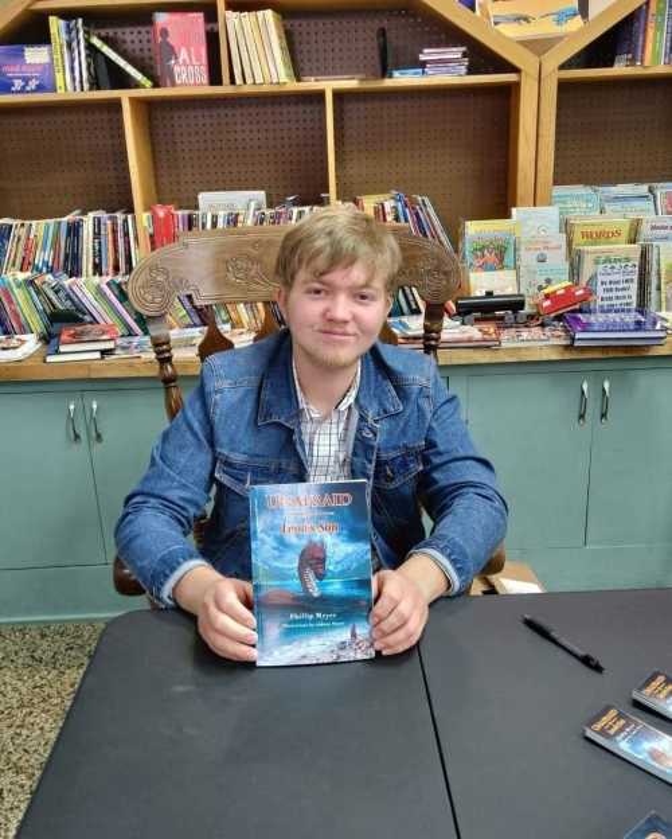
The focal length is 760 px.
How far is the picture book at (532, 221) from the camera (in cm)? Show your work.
Edges: (513, 223), (560, 221)
Real size across the line of sight ≈ 15.0 cm
Size in the image = sqrt((560 - 513)^2 + (223 - 221)^2) = 47 px
Depth = focal length * real size / size in the image = 760 * 15.0 / 47 = 242.6 cm
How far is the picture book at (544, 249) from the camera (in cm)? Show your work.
Edges: (516, 251), (566, 248)
Real size across the line of sight ≈ 15.8 cm
Size in the image = sqrt((566 - 516)^2 + (251 - 248)^2) = 50 px
Depth = focal length * real size / size in the image = 760 * 15.8 / 50 = 240.2 cm
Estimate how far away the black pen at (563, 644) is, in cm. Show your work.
Edges: (523, 617), (604, 671)
Real size across the line of sight ≈ 11.4 cm
Size in the image = sqrt((604 - 523)^2 + (671 - 617)^2) = 97 px
Depth = focal length * real size / size in the image = 760 * 11.4 / 97 = 89.3 cm
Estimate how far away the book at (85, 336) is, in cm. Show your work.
Edges: (59, 338), (119, 336)
Real size across the line of sight ≈ 17.5 cm
Size in the image = sqrt((119 - 59)^2 + (338 - 336)^2) = 60 px
Depth = focal length * real size / size in the image = 760 * 17.5 / 60 = 221.7 cm
